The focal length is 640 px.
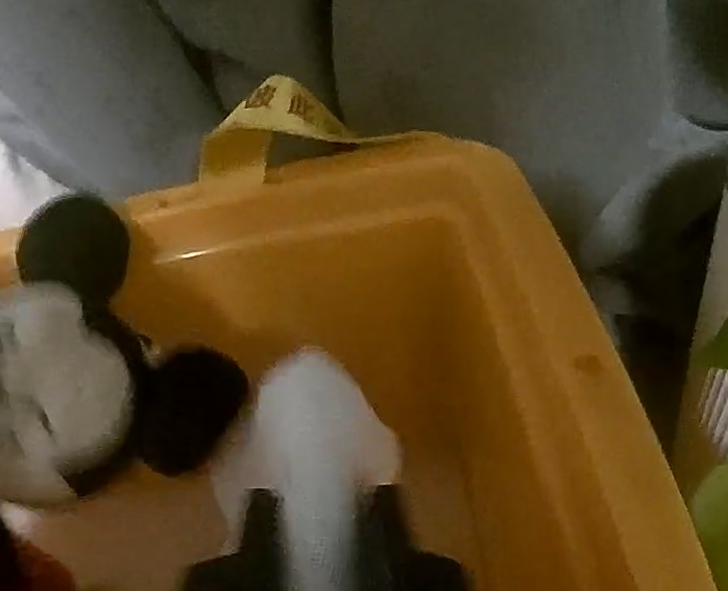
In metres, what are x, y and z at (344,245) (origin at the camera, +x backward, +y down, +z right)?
(-0.192, -0.015, -0.006)

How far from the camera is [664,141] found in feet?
0.80

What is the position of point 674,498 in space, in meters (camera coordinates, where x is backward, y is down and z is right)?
(-0.098, 0.034, 0.055)

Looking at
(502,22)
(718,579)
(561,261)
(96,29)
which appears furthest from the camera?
(96,29)

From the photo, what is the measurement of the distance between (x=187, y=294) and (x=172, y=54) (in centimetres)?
8.8

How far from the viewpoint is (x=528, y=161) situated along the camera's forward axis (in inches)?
8.11

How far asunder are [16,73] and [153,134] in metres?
0.06

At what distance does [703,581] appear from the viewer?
8.6 cm

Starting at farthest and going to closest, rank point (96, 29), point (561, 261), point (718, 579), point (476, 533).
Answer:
1. point (476, 533)
2. point (96, 29)
3. point (561, 261)
4. point (718, 579)

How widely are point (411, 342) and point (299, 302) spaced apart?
0.04 metres

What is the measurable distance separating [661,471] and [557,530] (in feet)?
0.09

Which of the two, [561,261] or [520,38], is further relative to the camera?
[520,38]

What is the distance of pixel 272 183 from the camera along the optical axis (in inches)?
7.28

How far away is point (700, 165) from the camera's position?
0.891ft

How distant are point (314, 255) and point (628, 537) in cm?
12.6

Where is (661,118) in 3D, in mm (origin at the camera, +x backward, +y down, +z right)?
(-219, -68, 113)

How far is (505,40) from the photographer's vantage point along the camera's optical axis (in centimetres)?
17.3

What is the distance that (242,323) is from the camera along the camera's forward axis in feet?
0.67

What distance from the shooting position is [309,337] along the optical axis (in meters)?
0.21

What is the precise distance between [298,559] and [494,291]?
85mm

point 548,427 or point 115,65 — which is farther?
point 115,65

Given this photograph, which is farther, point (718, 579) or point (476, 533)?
point (476, 533)

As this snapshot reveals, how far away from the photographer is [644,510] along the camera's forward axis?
0.10 metres
